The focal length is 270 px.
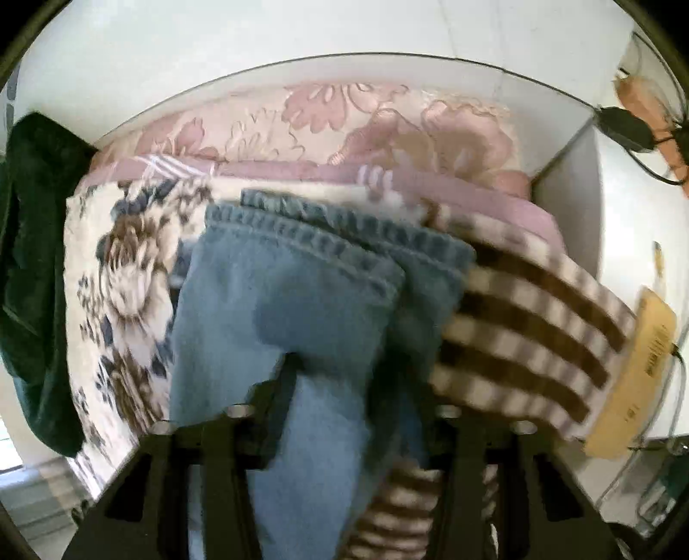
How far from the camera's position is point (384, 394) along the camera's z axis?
105 mm

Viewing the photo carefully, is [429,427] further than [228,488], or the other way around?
[429,427]

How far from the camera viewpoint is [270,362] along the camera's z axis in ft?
0.382

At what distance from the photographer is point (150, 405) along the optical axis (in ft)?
0.527

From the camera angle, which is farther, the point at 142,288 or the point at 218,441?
the point at 142,288

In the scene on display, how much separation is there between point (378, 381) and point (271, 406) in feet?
0.159

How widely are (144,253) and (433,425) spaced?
0.752ft

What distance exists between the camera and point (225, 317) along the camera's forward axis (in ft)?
0.421

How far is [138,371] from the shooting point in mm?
163

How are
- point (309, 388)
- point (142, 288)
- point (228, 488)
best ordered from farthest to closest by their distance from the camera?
point (142, 288)
point (309, 388)
point (228, 488)

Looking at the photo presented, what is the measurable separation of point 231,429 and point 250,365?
5.9cm

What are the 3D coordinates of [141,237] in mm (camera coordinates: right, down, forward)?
(-184, -45, 173)

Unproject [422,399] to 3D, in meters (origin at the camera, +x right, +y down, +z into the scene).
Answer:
(0.025, 0.038, 0.080)

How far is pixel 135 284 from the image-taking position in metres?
0.162

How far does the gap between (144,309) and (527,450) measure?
0.246m

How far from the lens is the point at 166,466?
0.143 feet

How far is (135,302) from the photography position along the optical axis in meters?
0.162
